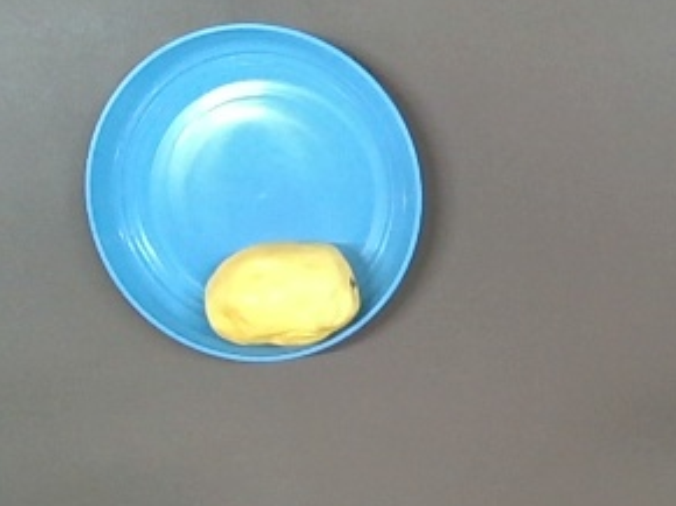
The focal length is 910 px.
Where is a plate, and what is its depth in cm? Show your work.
Location: (224, 143)
Edge pixels: (85, 193), (423, 193)
Size in the image = 423 − 85 = 338 px
Real size ≈ 20.1 cm
Depth = focal length × real size ÷ size in the image = 910 × 20.1 ÷ 338 = 54.1 cm
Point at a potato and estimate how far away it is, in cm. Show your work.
Location: (285, 297)
Edge pixels: (206, 296), (360, 296)
Size in the image = 360 − 206 = 154 px
Real size ≈ 8.9 cm
Depth = focal length × real size ÷ size in the image = 910 × 8.9 ÷ 154 = 52.6 cm
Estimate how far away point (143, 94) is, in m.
0.53
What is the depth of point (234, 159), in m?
0.55
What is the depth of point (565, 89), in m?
0.54
